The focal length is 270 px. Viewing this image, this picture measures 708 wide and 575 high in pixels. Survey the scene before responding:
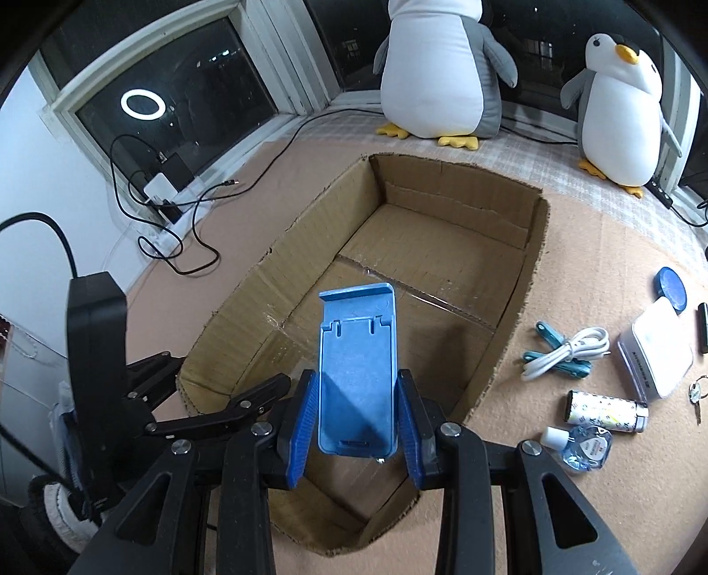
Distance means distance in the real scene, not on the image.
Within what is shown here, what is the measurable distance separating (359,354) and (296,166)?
1.209 feet

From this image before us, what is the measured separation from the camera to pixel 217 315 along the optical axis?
0.181 metres

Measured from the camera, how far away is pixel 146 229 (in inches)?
14.03

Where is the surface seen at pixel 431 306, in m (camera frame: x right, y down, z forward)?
(0.058, 0.000, 0.201)

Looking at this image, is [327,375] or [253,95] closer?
[327,375]

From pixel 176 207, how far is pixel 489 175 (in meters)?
0.453

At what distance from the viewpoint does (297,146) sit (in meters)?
0.427

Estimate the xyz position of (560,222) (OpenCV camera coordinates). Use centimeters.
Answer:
(20.4, -8.4, 20.6)

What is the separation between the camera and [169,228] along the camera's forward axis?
1.219ft

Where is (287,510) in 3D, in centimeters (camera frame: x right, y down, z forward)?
(-3.8, 11.4, 11.9)

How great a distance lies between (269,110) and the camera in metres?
0.496

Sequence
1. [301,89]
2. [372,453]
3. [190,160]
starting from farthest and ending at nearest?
1. [301,89]
2. [190,160]
3. [372,453]

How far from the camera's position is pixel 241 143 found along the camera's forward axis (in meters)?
0.478

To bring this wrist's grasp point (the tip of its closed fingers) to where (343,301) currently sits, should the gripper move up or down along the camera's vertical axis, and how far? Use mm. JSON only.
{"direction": "up", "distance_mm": 39}

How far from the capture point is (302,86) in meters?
0.457

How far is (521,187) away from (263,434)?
0.213 metres

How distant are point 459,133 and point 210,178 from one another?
0.454 metres

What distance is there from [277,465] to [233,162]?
1.873ft

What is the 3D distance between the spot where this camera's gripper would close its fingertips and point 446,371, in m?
0.077

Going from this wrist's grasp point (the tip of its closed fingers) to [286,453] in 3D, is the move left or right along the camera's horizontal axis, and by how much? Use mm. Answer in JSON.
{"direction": "left", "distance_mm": 21}

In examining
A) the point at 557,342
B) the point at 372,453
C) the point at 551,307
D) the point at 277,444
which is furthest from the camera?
the point at 551,307

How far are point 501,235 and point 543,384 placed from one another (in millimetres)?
127

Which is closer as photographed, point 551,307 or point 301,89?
point 551,307

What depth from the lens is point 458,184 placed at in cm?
19.9

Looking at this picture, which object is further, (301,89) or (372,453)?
(301,89)

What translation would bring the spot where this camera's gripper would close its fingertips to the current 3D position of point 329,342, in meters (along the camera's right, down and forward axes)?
(-0.014, -0.019, 0.002)

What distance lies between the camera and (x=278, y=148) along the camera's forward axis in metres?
0.444
